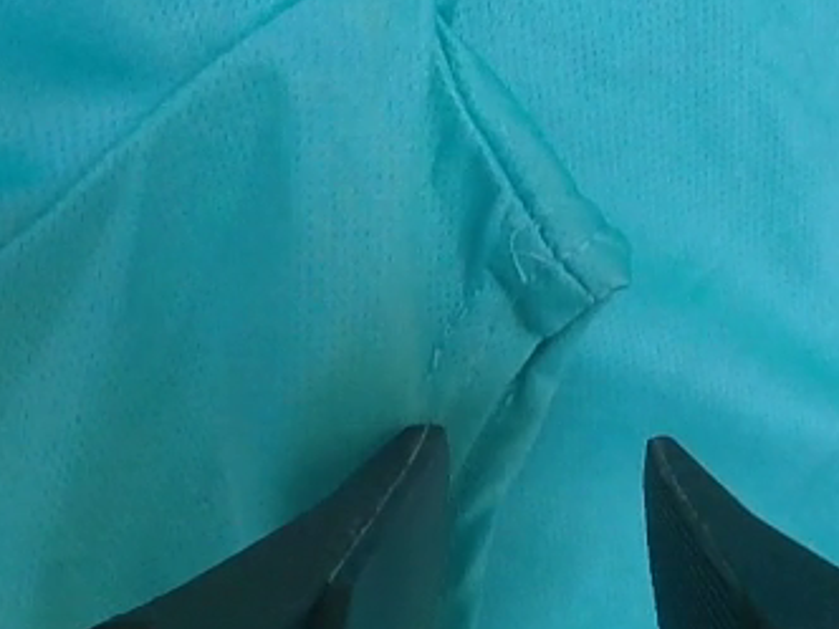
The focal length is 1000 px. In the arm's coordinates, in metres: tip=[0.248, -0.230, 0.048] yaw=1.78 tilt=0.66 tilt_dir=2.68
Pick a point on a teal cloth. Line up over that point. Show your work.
Teal cloth: at (226, 71)
Where the gripper would land: (470, 384)
Offset right in the picture ≈ -0.035 m
Offset up in the picture ≈ 0.055 m
Picture right, in the arm's axes = (cos(yaw), sin(yaw)) = (cos(1.78), sin(1.78)) = (-0.208, 0.978)
Picture up, in the arm's axes = (-sin(yaw), cos(yaw)) = (-0.978, -0.208)
Move = offset right × picture right + offset up × picture up = -0.035 × (-0.208, 0.978) + 0.055 × (-0.978, -0.208) = (-0.047, -0.046) m
Target = tip + move = (0.248, -0.230) + (-0.047, -0.046) = (0.201, -0.276) m
Length of the move = √((-0.047)² + (-0.046)²) = 0.066 m
Lined up already (within 0.02 m)? 0.066 ≥ 0.02, so no
